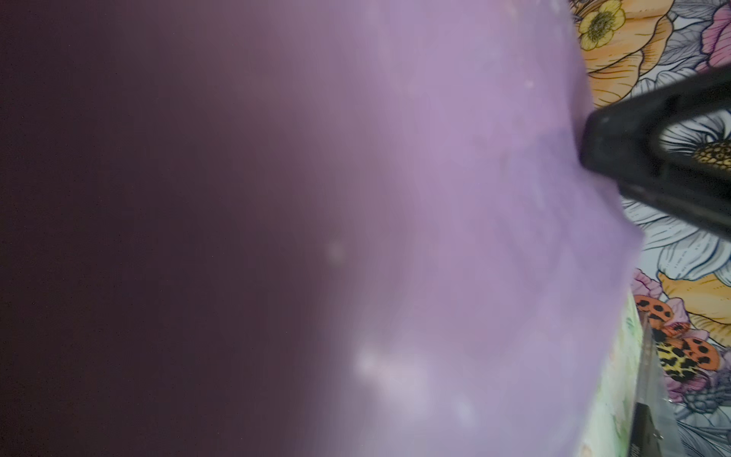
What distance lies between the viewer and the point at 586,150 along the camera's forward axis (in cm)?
7.4

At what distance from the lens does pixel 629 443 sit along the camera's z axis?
0.970ft

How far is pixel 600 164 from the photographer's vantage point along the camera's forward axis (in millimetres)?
73

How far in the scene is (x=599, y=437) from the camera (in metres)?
0.249

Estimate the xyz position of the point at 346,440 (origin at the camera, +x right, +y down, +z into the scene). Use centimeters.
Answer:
(-0.3, 6.0, 7.5)

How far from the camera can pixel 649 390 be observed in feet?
1.277

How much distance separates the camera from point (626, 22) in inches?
16.35

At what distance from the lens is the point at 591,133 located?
72mm

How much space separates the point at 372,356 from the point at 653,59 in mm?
627

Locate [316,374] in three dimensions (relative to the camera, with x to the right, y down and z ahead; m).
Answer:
(-0.012, 0.044, 0.078)

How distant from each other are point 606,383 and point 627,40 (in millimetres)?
491

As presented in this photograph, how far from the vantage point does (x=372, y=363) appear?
0.082m

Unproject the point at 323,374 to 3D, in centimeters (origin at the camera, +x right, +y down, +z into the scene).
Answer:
(-1.0, 4.4, 7.8)

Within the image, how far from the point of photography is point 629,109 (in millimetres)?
68
